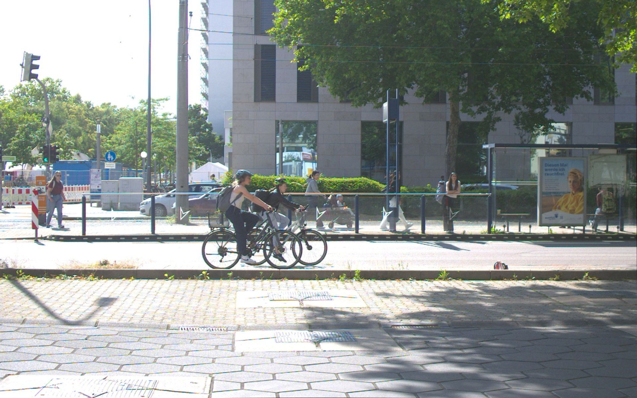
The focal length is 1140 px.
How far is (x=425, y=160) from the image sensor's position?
66730 millimetres

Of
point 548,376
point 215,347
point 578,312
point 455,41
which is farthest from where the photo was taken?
point 455,41

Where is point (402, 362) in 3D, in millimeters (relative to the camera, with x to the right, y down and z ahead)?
(745, 1432, 9806)

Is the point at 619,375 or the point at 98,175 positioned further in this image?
the point at 98,175

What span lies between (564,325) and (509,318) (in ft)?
2.20

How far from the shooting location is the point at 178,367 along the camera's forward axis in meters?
9.42

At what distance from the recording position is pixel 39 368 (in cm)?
932

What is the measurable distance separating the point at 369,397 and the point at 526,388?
126 cm

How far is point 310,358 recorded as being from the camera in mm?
10063

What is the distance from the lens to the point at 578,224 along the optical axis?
101ft

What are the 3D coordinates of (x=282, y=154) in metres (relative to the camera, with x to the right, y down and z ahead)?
(-2.00, -2.35, 66.53)

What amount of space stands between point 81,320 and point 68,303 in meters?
1.31

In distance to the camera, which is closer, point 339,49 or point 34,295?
point 34,295

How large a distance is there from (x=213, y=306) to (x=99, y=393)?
18.5 ft

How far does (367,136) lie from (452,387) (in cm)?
5823

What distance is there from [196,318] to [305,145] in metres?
54.2

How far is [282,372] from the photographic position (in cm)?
919

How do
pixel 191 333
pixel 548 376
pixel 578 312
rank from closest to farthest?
pixel 548 376 < pixel 191 333 < pixel 578 312

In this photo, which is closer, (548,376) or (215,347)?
(548,376)

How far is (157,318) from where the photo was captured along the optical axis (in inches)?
496

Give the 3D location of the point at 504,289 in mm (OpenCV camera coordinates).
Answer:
(2517, 1259, 15252)

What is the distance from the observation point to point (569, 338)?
11.3 meters

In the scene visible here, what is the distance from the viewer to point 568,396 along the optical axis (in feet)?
27.0
